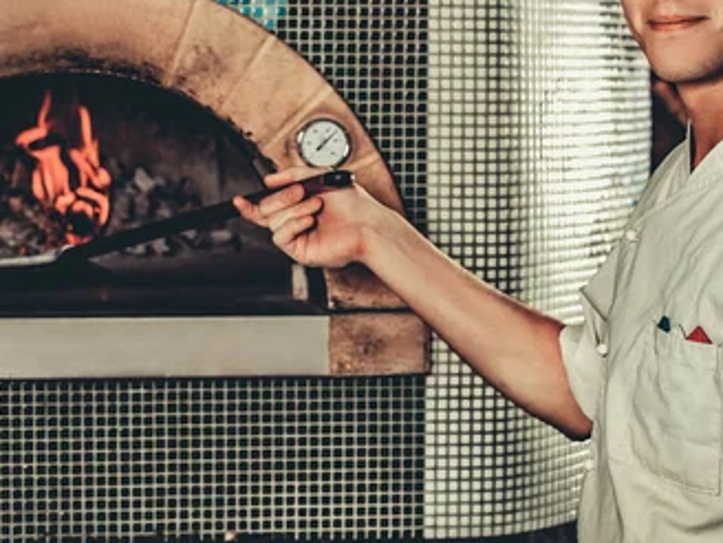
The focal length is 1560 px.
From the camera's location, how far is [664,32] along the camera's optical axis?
2.15 m

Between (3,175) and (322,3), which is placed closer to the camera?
(322,3)

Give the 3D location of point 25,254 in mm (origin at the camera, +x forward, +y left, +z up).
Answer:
(4163, 900, 44)

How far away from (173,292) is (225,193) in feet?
2.71

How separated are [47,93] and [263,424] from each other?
3.88 feet

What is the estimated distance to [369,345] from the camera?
140 inches

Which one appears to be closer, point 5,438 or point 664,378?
point 664,378

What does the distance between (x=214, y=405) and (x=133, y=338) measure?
25 cm

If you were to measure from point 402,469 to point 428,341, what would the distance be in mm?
310

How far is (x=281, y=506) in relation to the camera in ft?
11.9

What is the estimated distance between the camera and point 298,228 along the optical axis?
8.94 ft

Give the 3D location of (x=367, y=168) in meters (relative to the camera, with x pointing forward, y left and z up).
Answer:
(3.53, -0.01, 0.23)

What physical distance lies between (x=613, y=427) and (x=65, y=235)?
2.26m

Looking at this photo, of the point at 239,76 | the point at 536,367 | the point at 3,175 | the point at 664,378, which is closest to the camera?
the point at 664,378

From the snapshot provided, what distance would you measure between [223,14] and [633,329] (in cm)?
160

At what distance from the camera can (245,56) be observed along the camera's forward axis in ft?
11.4

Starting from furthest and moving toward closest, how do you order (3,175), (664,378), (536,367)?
(3,175) → (536,367) → (664,378)

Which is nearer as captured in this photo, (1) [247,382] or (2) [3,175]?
(1) [247,382]

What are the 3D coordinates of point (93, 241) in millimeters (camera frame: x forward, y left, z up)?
(3436, 592, 66)

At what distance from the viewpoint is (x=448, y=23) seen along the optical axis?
3.56 meters

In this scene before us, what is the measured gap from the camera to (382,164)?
11.6 feet

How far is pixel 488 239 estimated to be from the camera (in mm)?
3599

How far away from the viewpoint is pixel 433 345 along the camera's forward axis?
3.59 metres
